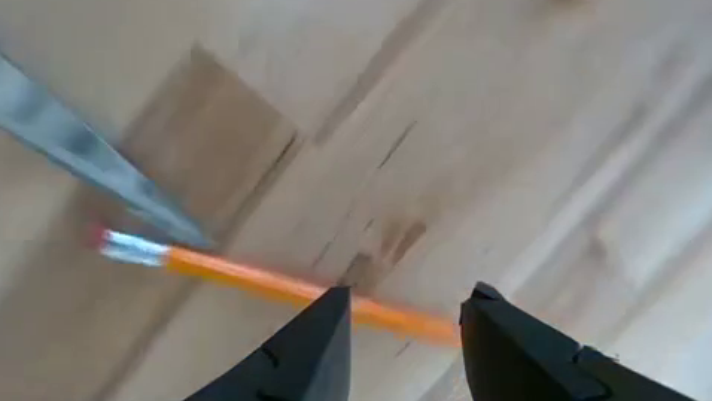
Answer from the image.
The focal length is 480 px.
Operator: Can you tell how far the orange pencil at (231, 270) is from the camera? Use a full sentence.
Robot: As far as I can tell, the orange pencil at (231, 270) is 0.14 metres from the camera.
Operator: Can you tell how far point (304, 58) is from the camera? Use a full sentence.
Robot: As far as I can tell, point (304, 58) is 0.14 metres from the camera.
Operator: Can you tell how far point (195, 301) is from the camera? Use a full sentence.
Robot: As far as I can tell, point (195, 301) is 0.14 metres from the camera.
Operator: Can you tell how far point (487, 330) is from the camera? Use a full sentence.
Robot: As far as I can tell, point (487, 330) is 0.09 metres from the camera.
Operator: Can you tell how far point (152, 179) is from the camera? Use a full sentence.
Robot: As far as I can tell, point (152, 179) is 0.13 metres from the camera.
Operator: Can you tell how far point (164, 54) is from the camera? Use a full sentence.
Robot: As far as I can tell, point (164, 54) is 0.13 metres from the camera.
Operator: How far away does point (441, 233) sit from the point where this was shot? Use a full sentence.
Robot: Measured from the camera, point (441, 233) is 0.16 metres away.
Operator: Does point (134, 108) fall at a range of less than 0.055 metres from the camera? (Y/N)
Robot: N
